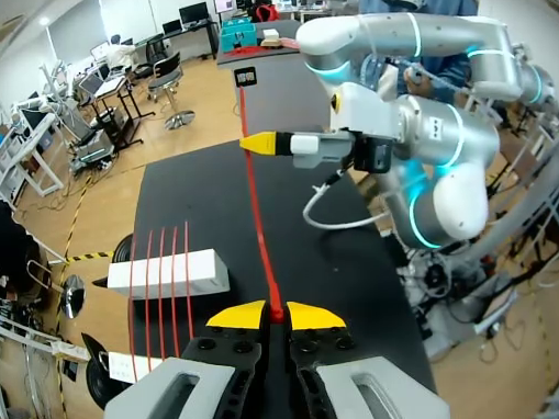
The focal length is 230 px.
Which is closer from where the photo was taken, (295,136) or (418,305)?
(295,136)

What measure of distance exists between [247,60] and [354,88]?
1510 millimetres

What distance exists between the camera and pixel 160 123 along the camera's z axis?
240.5cm

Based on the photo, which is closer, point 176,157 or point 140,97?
point 176,157

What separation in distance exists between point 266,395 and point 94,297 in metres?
1.641

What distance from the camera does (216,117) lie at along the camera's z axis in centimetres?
234.8

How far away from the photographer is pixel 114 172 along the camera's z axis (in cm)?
198.1

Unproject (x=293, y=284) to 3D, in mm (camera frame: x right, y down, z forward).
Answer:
(33, 172, 513)

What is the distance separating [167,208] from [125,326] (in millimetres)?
1147

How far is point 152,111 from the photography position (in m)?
2.628

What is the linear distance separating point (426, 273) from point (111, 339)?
2010mm

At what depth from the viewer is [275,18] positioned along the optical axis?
283.1 centimetres

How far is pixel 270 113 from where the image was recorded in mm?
1793

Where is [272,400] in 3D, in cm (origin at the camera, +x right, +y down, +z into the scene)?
(-1.4, 39.8, 36.1)

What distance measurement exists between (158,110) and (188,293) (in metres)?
3.034

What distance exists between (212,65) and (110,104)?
2.022m

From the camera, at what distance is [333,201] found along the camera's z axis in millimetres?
637

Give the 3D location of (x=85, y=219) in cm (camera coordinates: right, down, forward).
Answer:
(-186.8, 11.6, 165.9)

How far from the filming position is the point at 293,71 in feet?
4.951

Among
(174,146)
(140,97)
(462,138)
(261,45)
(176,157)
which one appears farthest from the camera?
(140,97)

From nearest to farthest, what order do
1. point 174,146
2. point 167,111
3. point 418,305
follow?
point 418,305 → point 174,146 → point 167,111

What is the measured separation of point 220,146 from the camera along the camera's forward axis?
80.6cm

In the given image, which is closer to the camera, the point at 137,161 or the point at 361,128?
the point at 361,128
